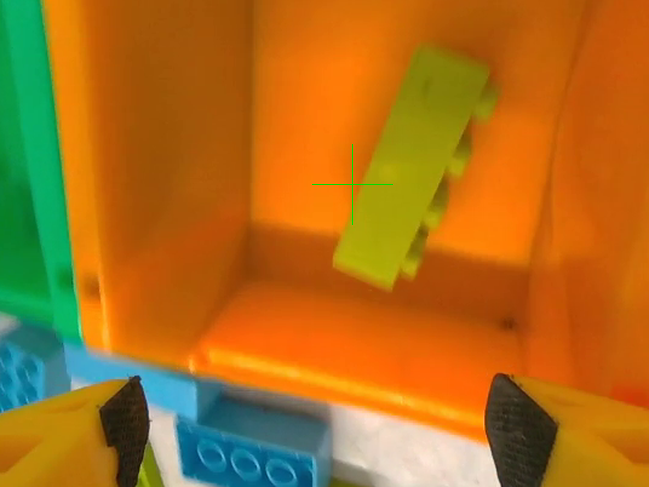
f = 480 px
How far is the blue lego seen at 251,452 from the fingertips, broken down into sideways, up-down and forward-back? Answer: Left by 25 millimeters / down by 98 millimeters / forward by 65 millimeters
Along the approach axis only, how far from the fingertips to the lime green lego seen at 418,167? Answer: About 52 millimeters
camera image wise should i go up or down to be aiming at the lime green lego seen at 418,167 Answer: Up
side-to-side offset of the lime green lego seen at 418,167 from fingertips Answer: Right by 27 millimeters
